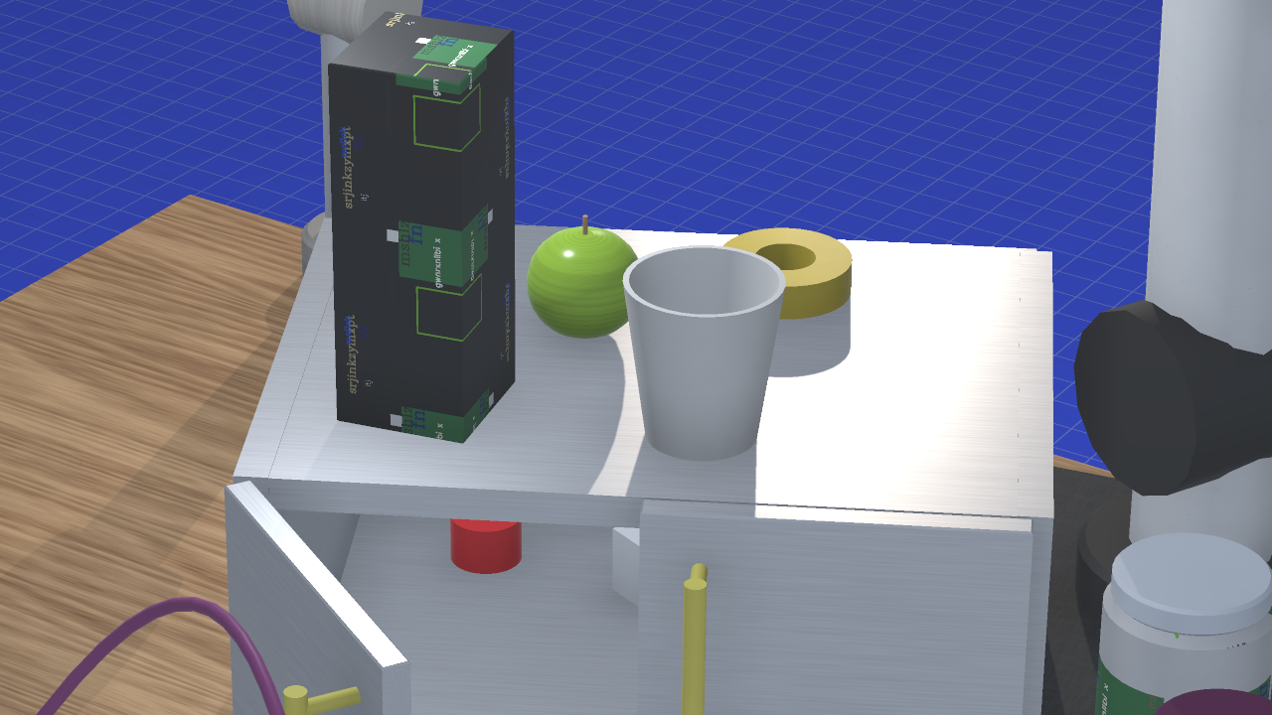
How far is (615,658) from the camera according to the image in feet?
7.291

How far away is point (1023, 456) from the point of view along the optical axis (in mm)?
2050

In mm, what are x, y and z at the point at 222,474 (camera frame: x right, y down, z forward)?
(-240, 68, 2433)

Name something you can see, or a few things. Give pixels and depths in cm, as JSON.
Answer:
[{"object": "cup", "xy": [703, 346], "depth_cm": 200.4}, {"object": "jar", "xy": [1184, 623], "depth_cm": 209.4}]

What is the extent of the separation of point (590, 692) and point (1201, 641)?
1.057 ft

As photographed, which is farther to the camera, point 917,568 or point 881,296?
point 881,296

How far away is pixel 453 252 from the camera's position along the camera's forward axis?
200.9 cm

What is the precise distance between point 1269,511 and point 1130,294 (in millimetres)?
2349

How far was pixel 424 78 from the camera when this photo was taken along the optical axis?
6.473 feet

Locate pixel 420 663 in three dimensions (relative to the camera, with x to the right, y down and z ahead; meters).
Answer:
(-0.113, 0.162, 2.216)

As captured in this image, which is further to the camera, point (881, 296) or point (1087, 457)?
point (1087, 457)

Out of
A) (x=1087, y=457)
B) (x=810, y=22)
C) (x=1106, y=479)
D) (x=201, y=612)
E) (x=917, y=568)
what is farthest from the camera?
(x=810, y=22)

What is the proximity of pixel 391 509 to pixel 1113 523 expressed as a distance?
1.583 feet

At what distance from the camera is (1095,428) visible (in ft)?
7.435

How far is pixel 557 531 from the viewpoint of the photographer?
2342 millimetres

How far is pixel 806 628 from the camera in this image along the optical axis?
201.9 cm

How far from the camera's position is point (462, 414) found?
6.720 ft

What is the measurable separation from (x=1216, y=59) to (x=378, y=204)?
0.444 m
